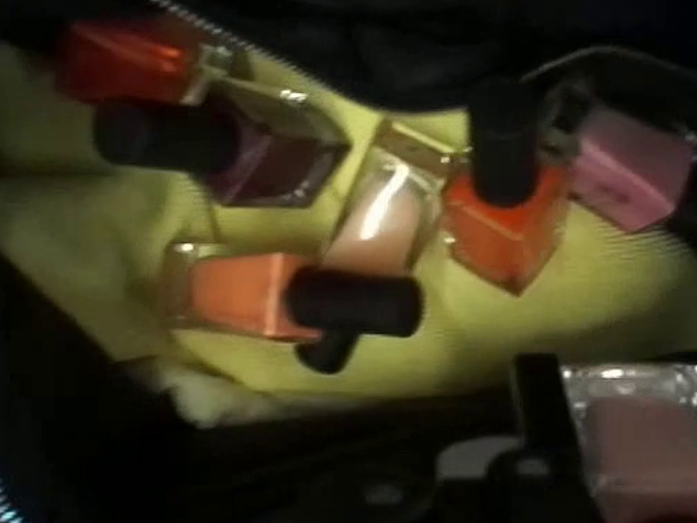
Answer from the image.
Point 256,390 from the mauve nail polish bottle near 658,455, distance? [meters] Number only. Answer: 0.205
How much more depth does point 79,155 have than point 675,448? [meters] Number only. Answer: 0.171
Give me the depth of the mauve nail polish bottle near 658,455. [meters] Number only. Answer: 0.138
